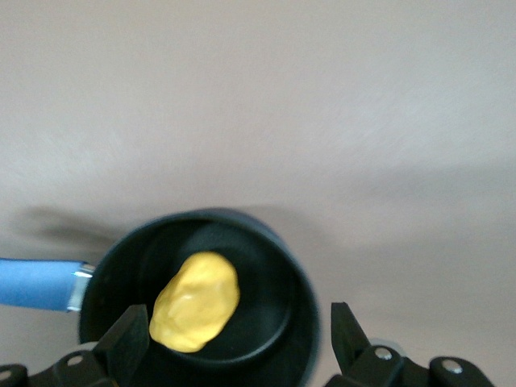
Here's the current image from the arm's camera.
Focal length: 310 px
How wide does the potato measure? 5.6 cm
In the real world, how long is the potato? 7.9 cm
